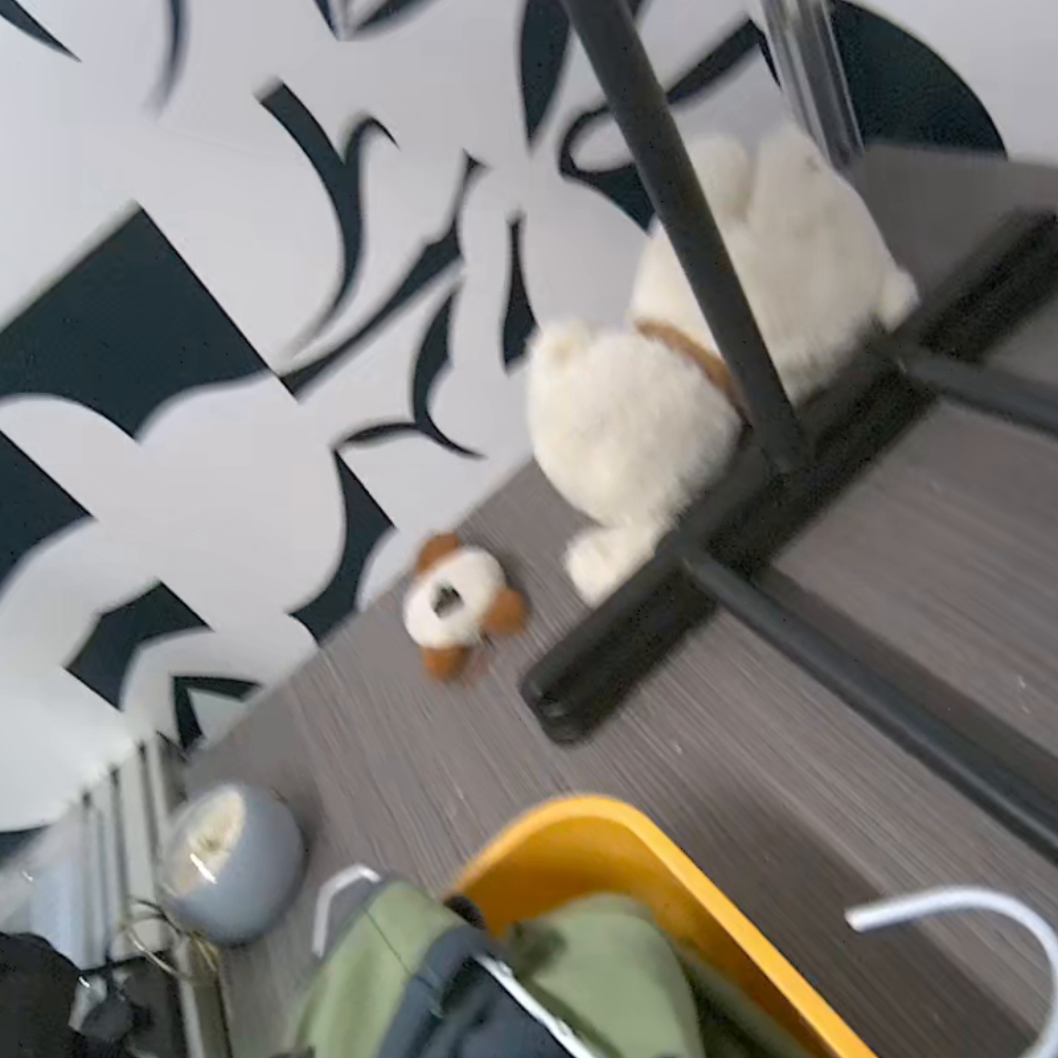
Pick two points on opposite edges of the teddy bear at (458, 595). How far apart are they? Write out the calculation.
True size ≈ 7.4 cm
Endpoints: (408, 633), (501, 564)
Apparent size = √((501 - 408)² + (633 - 564)²) = 116 px
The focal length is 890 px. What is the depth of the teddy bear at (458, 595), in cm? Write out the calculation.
Depth = focal length × true size / apparent size = 890 × 7.4 / 116 = 56.8 cm
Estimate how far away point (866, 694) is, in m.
0.38
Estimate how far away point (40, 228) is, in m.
0.56
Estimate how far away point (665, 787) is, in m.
0.45
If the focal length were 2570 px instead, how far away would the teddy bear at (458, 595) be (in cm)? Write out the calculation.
Depth = focal length × true size / apparent size = 2570 × 7.4 / 116 = 163.9 cm
